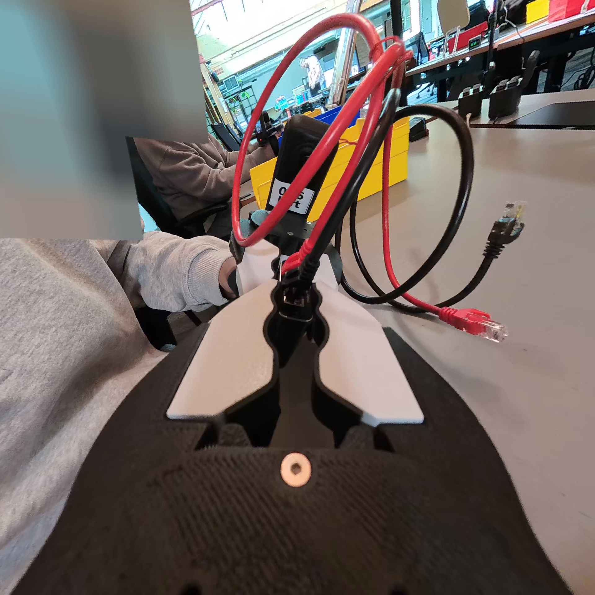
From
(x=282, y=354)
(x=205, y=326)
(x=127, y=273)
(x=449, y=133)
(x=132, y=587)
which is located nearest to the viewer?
(x=132, y=587)

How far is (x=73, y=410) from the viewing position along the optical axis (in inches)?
8.45

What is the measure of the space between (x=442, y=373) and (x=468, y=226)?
0.699 ft

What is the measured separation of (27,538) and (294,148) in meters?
0.329

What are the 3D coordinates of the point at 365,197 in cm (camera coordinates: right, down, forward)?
(13.2, -19.3, 48.4)

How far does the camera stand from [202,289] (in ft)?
1.042

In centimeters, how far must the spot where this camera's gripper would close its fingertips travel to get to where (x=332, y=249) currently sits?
9.9

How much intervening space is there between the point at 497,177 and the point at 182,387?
48.7 centimetres

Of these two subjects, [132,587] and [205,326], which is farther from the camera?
[205,326]

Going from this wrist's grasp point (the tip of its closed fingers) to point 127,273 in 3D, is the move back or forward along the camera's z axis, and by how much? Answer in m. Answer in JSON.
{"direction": "forward", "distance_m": 0.227}

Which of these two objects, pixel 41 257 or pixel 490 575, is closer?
pixel 490 575

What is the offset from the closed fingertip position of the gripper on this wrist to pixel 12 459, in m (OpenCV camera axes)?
(-0.195, 0.118, 0.025)

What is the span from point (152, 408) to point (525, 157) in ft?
1.821

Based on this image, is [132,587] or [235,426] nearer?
[132,587]

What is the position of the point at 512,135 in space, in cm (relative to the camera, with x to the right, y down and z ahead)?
(39.4, -29.7, 45.8)

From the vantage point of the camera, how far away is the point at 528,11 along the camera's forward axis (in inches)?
66.68

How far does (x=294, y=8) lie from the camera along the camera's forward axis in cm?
467.8

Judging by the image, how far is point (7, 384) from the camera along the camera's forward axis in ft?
0.599

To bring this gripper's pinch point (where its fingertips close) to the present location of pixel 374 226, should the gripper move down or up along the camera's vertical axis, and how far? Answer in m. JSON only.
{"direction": "up", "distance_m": 0.105}

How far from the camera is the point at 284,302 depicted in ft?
0.465

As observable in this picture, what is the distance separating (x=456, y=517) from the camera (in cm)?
4.5

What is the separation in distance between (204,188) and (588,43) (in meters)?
2.090

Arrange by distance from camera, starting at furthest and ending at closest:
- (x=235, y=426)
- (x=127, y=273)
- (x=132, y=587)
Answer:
(x=127, y=273)
(x=235, y=426)
(x=132, y=587)

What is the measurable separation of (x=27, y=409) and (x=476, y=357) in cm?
33.6

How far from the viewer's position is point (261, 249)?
0.628 feet

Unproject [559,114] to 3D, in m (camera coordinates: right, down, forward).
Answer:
(0.474, -0.331, 0.452)

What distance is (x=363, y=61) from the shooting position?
3057mm
